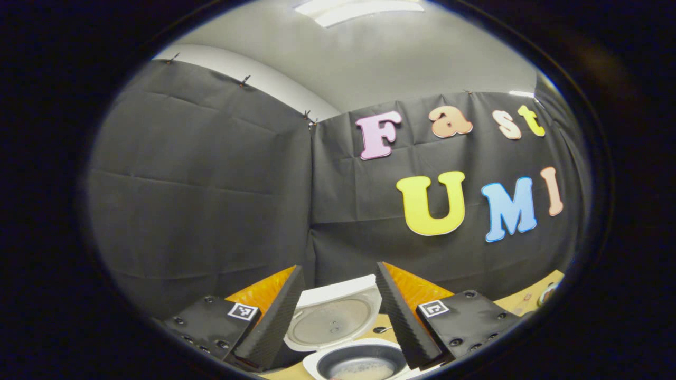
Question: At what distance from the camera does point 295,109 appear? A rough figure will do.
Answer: 112 cm

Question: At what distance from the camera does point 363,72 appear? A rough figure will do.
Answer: 183 cm

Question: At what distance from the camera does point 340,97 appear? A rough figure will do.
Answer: 250 cm

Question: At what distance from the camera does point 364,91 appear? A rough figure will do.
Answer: 227 cm

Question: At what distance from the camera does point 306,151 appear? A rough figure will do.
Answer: 113 cm

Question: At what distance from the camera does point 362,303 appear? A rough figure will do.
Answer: 28 cm

